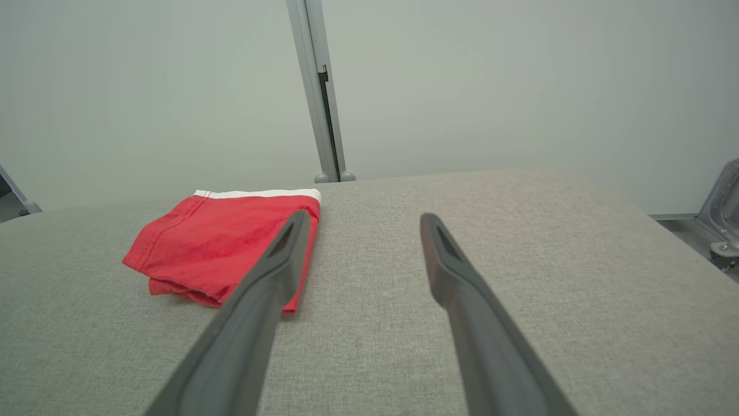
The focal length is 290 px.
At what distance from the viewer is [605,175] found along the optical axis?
69.2 cm

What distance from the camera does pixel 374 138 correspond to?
68.9 centimetres

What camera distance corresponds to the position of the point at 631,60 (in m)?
0.556

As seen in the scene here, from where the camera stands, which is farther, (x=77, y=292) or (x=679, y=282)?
(x=77, y=292)

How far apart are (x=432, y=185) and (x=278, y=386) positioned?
1.007 feet

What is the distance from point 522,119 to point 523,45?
0.155 metres

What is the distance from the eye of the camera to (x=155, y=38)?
59.6 centimetres

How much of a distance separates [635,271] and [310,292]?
0.950ft

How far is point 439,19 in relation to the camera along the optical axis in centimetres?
55.0

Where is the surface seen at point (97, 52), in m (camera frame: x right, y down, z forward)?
(-0.613, -0.345, 0.616)

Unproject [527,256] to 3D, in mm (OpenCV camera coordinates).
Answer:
(152, 50, 268)

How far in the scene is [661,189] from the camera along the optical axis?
0.698 meters

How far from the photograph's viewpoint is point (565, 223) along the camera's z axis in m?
0.305

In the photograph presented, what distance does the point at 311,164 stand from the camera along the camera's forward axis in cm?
73.2

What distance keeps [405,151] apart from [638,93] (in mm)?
517

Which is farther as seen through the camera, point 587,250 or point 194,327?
point 587,250

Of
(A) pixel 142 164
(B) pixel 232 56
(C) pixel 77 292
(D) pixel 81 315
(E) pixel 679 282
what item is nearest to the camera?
(E) pixel 679 282

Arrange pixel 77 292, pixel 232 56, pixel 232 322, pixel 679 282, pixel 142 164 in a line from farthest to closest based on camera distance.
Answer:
pixel 142 164
pixel 232 56
pixel 77 292
pixel 679 282
pixel 232 322

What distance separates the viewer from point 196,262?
242 mm

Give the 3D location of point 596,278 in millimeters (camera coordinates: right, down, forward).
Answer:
(199, 65, 240)

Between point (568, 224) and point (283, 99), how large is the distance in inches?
23.50

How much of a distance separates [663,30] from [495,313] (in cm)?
80.6

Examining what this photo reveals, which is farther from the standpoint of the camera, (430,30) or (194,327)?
(430,30)
